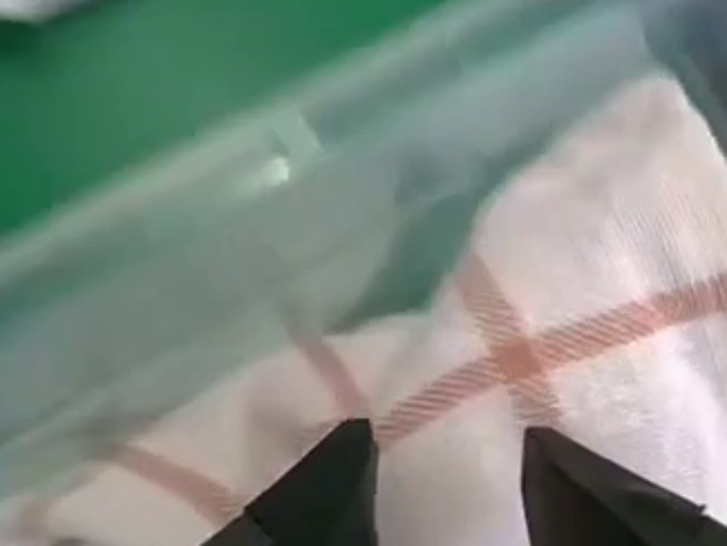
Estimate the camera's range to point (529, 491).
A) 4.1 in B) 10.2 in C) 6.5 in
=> A) 4.1 in
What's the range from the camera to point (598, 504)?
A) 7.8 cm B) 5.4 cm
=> A) 7.8 cm
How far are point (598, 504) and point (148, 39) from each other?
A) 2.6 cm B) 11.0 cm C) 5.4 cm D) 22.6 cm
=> D) 22.6 cm
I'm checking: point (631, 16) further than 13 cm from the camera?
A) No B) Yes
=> B) Yes
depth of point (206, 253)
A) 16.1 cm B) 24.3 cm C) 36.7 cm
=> B) 24.3 cm
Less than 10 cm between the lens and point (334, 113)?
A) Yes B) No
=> B) No
